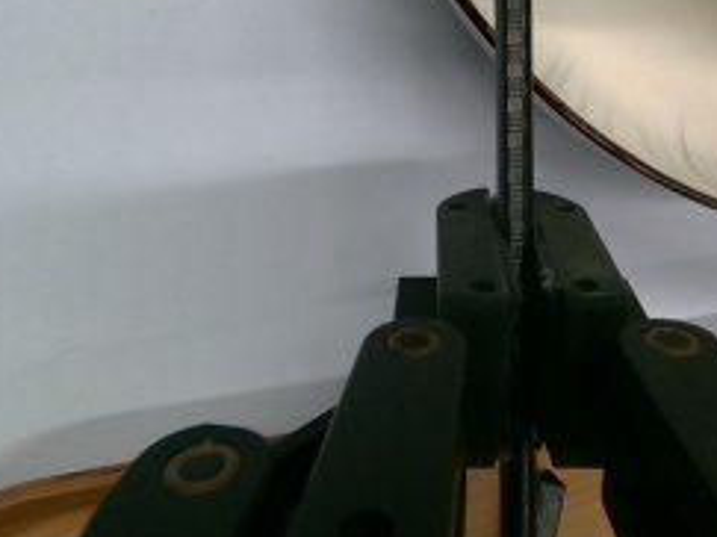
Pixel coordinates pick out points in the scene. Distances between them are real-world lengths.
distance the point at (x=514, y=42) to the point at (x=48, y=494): 9.4 centimetres.
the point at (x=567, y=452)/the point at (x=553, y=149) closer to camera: The point at (x=567, y=452).
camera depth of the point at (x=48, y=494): 10.4 centimetres.
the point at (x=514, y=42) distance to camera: 8.3 centimetres.
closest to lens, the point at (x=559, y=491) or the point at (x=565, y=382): The point at (x=565, y=382).
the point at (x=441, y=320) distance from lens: 7.4 centimetres.
